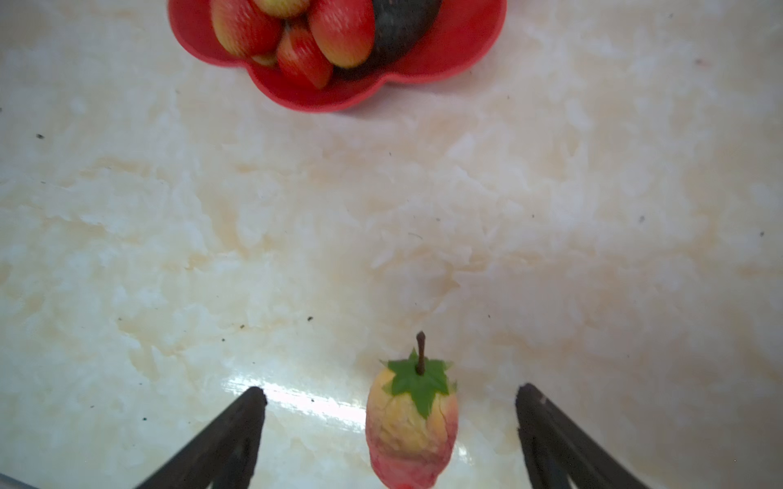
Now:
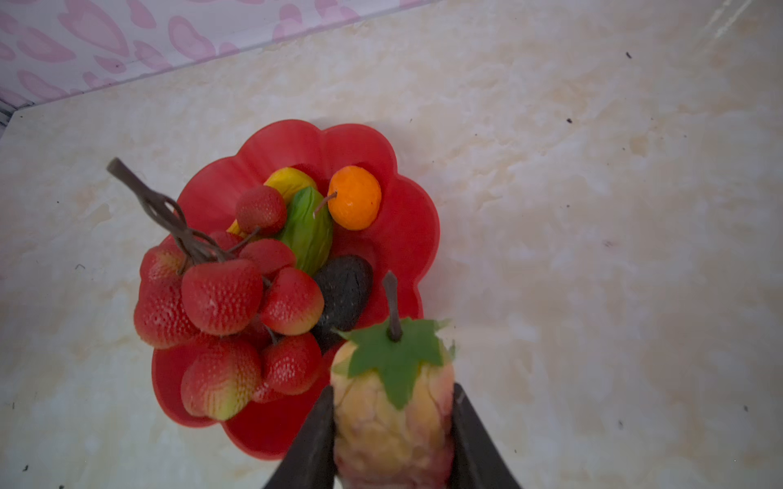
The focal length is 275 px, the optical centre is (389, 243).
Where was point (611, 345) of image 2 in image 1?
[660, 153]
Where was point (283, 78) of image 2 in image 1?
out of view
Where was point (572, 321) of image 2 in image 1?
[631, 123]
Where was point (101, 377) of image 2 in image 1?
[93, 44]
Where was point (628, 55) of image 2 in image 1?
out of view
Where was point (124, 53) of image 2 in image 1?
out of view
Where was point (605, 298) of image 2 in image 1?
[673, 112]
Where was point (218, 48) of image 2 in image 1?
out of view
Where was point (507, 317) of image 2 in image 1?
[566, 102]
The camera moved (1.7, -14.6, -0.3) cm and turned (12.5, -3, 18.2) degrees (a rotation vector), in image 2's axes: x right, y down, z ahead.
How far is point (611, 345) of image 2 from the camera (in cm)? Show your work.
Match in image 1: (660, 153)
Lens distortion: small
With the camera's turn undone = (660, 153) rotated by (-12.5, 3, -18.2) degrees = (635, 134)
Parallax in y = 134 - 345 = -211 px
Pixels from centre = 134 - 243 = -109 px
Depth = (focal length × move down - pixels from centre × move ahead) / parallax = (275 × (-14.6) - (-109) × (-0.3)) / (-211) = (-4015 - 32.7) / (-211) = -4047.7 / (-211) = 19.2 cm
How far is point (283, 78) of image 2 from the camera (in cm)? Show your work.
Match in image 1: out of view, so can't triangulate
Estimated depth ≈ 36.2 cm
